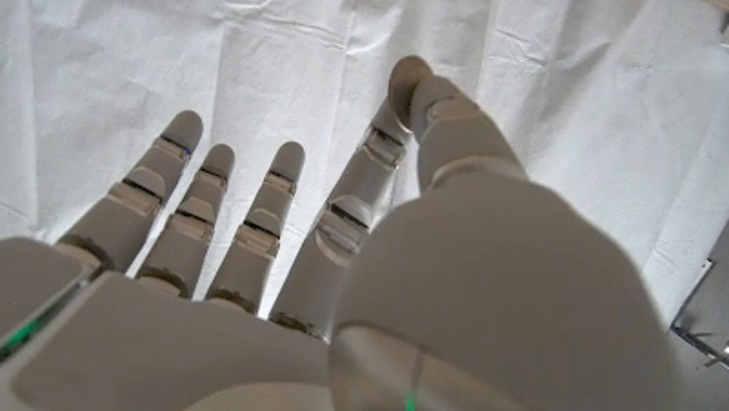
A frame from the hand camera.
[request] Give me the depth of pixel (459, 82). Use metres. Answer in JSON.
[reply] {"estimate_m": 0.663}
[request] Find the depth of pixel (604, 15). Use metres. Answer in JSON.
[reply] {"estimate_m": 0.735}
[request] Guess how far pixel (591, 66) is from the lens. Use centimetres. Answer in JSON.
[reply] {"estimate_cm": 75.9}
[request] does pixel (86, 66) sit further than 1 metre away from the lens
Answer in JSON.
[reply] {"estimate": false}
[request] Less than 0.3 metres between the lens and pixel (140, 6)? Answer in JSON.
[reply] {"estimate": false}
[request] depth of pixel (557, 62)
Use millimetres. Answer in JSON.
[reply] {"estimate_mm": 738}
